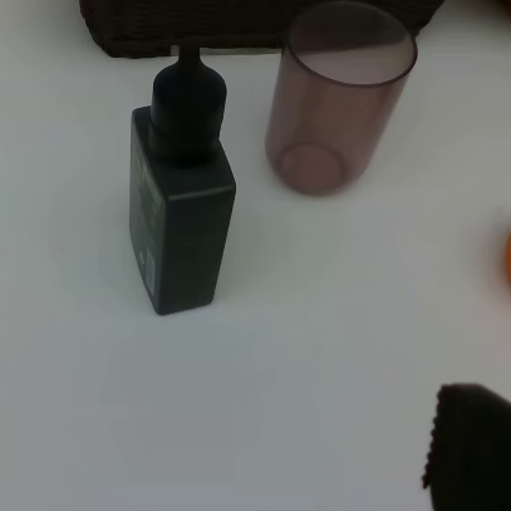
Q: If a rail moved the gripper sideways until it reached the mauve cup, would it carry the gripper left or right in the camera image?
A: right
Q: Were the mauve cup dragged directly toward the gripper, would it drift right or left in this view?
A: left
